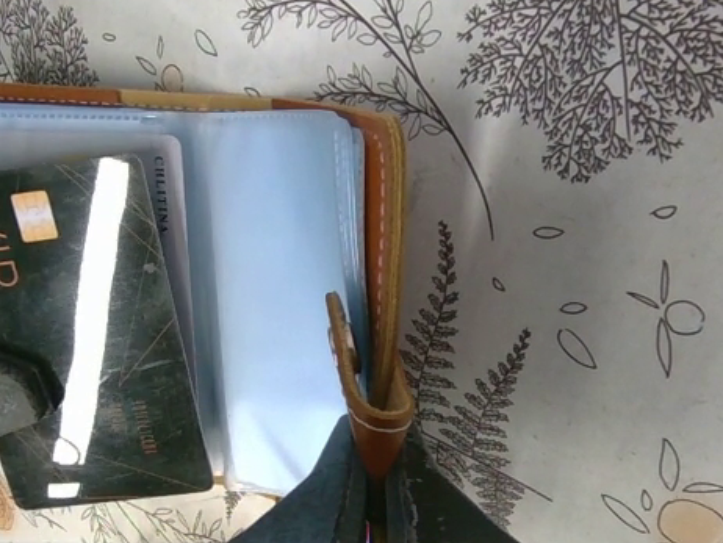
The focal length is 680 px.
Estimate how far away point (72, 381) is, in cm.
16.8
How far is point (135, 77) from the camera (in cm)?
17.4
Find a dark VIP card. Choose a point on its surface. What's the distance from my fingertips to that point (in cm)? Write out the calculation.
Where the fingertips would meet: pixel (378, 430), depth ≈ 14.9 cm
Dark VIP card: pixel (50, 273), depth ≈ 16.0 cm
Ahead = object depth - fingertip depth = 16.0 - 14.9 = 1.1 cm
Right of the fingertips ≈ -7.8 cm
Down from the fingertips ≈ -3.6 cm
Total distance = √(ahead² + right² + down²) = √(1.1² + (-7.8)² + (-3.6)²) = 8.7 cm
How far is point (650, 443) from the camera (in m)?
0.132
